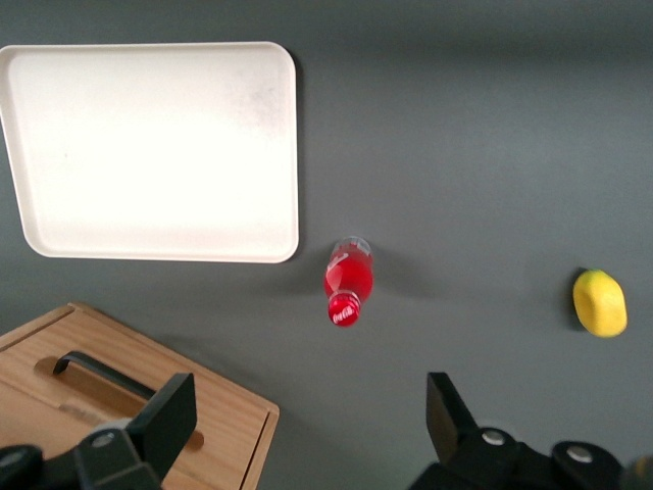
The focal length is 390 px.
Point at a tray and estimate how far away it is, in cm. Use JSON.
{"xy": [150, 150], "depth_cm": 50.7}
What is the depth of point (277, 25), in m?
0.46
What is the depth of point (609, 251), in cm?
49.7
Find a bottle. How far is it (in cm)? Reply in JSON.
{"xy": [348, 278], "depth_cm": 38.9}
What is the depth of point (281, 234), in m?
0.52
